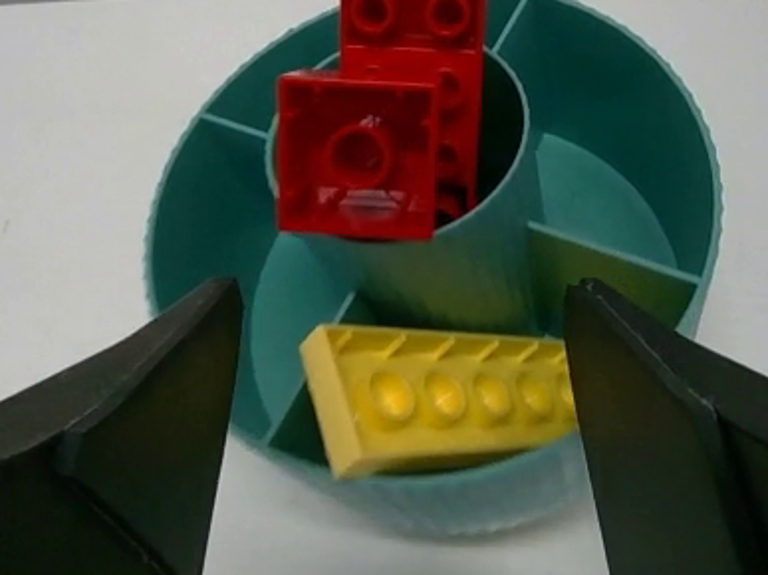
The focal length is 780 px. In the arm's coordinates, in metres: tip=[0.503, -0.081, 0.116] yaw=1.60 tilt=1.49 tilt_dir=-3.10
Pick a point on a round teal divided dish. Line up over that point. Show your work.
Round teal divided dish: at (598, 171)
Spot straight below the gripper: (441, 388)
Error right in the picture: about 0.048 m
Error up in the picture: about 0.090 m
Picture right, in the arm's axes = (cos(yaw), sin(yaw)) = (cos(1.60), sin(1.60)) = (-0.029, 1.000)
Picture up, in the arm's axes = (-sin(yaw), cos(yaw)) = (-1.000, -0.029)
Move = error right * picture right + error up * picture up = 0.048 * (-0.029, 1.000) + 0.090 * (-1.000, -0.029) = (-0.091, 0.045) m
Goal = tip + move = (0.503, -0.081) + (-0.091, 0.045) = (0.412, -0.036) m
Length of the move = sqrt((-0.091)^2 + 0.045^2) = 0.102 m
Lined up before moving (within 0.02 m)? 0.102 >= 0.02, so no
